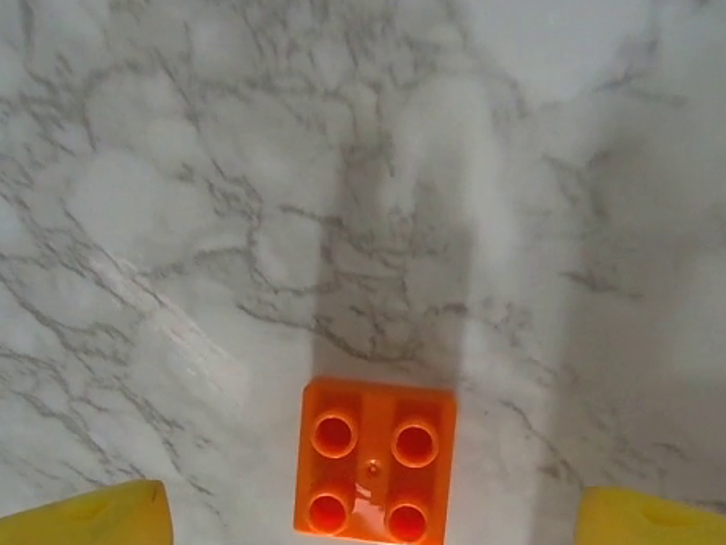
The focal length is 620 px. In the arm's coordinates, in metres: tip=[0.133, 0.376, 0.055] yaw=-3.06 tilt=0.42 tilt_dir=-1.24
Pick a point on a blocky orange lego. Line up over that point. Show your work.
Blocky orange lego: pixel (376, 449)
Going straight down, the gripper lands at: (391, 456)
Error right in the image ≈ -0.003 m
Error up in the image ≈ 0.000 m
Image right, in the arm's axes = (cos(yaw), sin(yaw)) = (cos(-3.06), sin(-3.06)) = (-0.997, -0.082)
Image up, in the arm's axes = (-sin(yaw), cos(yaw)) = (0.082, -0.997)
Move = error right × image right + error up × image up = -0.003 × (-0.997, -0.082) + 0.000 × (0.082, -0.997) = (0.003, 0.000) m
New position = tip + move = (0.133, 0.376) + (0.003, 0.000) = (0.136, 0.376) m
Distance to move = √(0.003² + 0.000²) = 0.003 m
Lined up before moving (within 0.02 m)? 0.003 < 0.02, so yes
